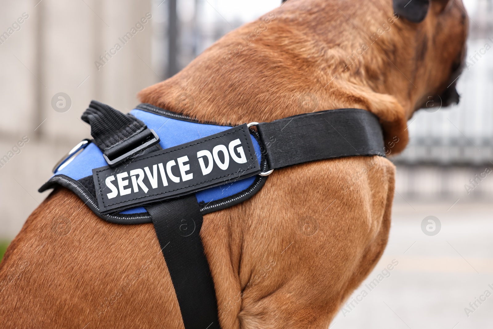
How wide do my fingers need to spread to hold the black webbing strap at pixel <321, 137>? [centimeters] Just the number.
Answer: 4.5
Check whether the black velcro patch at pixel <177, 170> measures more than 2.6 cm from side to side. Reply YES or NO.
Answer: YES
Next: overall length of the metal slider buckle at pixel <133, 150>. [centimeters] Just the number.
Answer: 5.4
